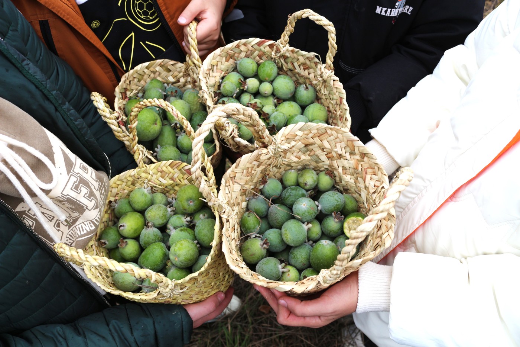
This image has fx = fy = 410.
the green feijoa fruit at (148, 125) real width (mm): 41
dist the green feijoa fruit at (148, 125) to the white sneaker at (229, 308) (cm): 42.5
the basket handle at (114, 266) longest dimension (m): 0.151
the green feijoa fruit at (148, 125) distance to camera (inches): 26.4
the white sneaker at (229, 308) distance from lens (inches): 33.7
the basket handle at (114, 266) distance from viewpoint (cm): 48.4
